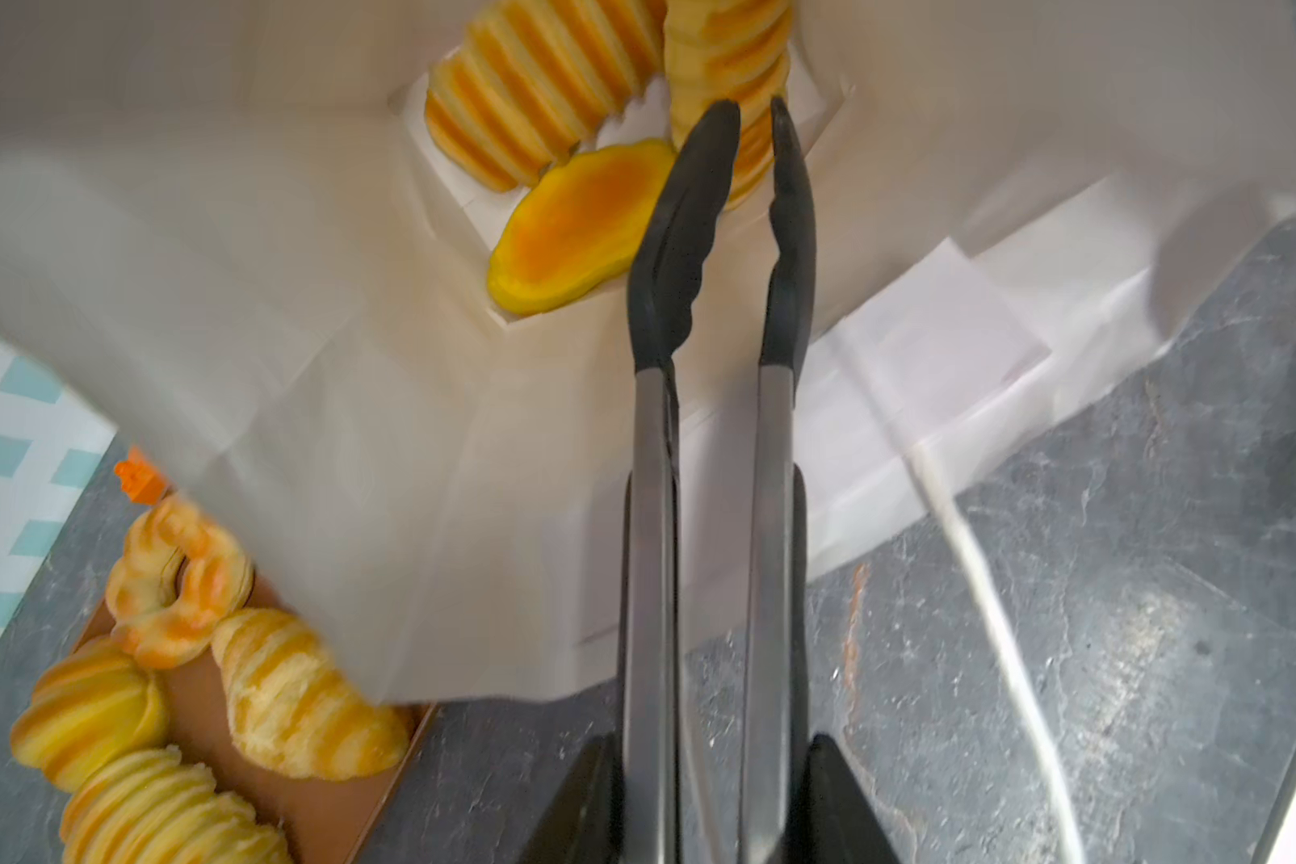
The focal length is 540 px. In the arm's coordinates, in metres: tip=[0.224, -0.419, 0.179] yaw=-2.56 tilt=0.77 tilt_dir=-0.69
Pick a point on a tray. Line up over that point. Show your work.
Tray: pixel (328, 813)
Spot straight below the gripper: (703, 775)
Offset right in the image ≈ -0.267 m
Offset up in the image ≈ -0.073 m
Image right, in the arm's axes = (cos(yaw), sin(yaw)) = (cos(-2.56), sin(-2.56)) = (-0.836, -0.549)
Image up, in the arm's axes = (-sin(yaw), cos(yaw)) = (0.549, -0.836)
Move = offset right · image right + offset up · image up = -0.267 · (-0.836, -0.549) + (-0.073) · (0.549, -0.836) = (0.183, 0.208) m
Goal = tip + move = (0.224, -0.419) + (0.183, 0.208) = (0.407, -0.211) m
Length of the move = √(0.183² + 0.208²) = 0.277 m
Lined up before moving (within 0.02 m)? 0.277 ≥ 0.02, so no
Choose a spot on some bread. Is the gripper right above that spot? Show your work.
Bread: pixel (306, 729)
Spot straight below the gripper: (703, 775)
Offset right in the image ≈ -0.244 m
Offset up in the image ≈ -0.025 m, after correcting for the viewing angle (in raw pixels, the point is above the landing spot)
Image right, in the arm's axes = (cos(yaw), sin(yaw)) = (cos(-2.56), sin(-2.56)) = (-0.836, -0.549)
Image up, in the arm's axes = (-sin(yaw), cos(yaw)) = (0.549, -0.836)
Move = offset right · image right + offset up · image up = -0.244 · (-0.836, -0.549) + (-0.025) · (0.549, -0.836) = (0.190, 0.155) m
Goal = tip + move = (0.224, -0.419) + (0.190, 0.155) = (0.414, -0.264) m
Length of the move = √(0.190² + 0.155²) = 0.245 m
Lined up (within 0.02 m)? 0.245 ≥ 0.02, so no
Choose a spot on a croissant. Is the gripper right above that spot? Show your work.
Croissant: pixel (166, 850)
Spot straight below the gripper: (703, 775)
Offset right in the image ≈ -0.327 m
Offset up in the image ≈ -0.083 m
Image right, in the arm's axes = (cos(yaw), sin(yaw)) = (cos(-2.56), sin(-2.56)) = (-0.836, -0.549)
Image up, in the arm's axes = (-sin(yaw), cos(yaw)) = (0.549, -0.836)
Move = offset right · image right + offset up · image up = -0.327 · (-0.836, -0.549) + (-0.083) · (0.549, -0.836) = (0.228, 0.249) m
Goal = tip + move = (0.224, -0.419) + (0.228, 0.249) = (0.452, -0.170) m
Length of the move = √(0.228² + 0.249²) = 0.338 m
Lined up (within 0.02 m)? 0.338 ≥ 0.02, so no
